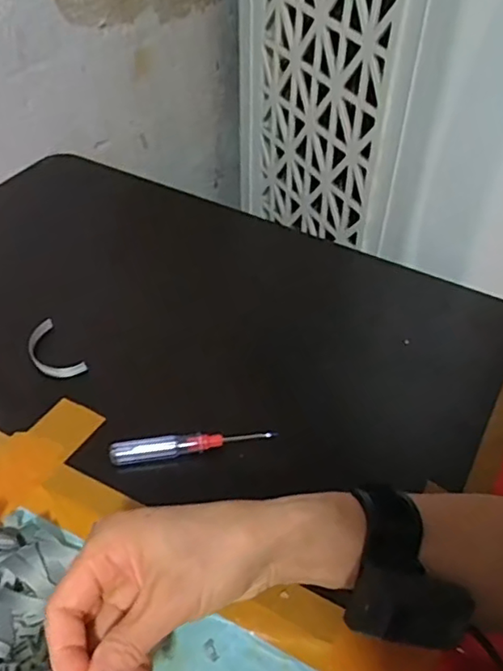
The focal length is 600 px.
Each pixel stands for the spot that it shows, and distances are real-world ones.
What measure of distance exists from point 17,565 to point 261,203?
0.775 meters

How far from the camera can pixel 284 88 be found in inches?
33.38

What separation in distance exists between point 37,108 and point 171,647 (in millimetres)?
627

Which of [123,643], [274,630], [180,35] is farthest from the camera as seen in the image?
[180,35]

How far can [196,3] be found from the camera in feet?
3.024

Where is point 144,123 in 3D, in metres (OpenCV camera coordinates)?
(-0.154, -0.304, 0.910)

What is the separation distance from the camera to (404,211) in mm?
707

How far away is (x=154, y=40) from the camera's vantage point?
2.844 feet

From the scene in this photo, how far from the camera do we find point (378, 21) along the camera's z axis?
64.9 cm

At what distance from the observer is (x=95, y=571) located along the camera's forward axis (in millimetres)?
284

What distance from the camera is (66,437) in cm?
45.4

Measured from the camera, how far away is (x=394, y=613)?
27.5 centimetres

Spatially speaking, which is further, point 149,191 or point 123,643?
point 149,191

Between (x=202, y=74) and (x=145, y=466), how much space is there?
747 mm

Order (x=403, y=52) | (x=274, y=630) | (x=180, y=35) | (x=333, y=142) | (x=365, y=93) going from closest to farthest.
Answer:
1. (x=274, y=630)
2. (x=403, y=52)
3. (x=365, y=93)
4. (x=333, y=142)
5. (x=180, y=35)

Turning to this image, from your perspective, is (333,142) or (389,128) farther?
(333,142)

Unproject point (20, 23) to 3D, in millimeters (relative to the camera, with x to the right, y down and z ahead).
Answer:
(-243, -326, 680)

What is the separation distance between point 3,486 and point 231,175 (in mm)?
813

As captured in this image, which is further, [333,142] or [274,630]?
[333,142]

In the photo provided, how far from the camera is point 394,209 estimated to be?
720 mm

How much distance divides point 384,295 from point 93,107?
47.6 cm

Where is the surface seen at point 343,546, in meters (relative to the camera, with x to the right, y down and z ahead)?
(0.051, 0.116, 0.320)

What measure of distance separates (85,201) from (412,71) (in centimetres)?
37.4
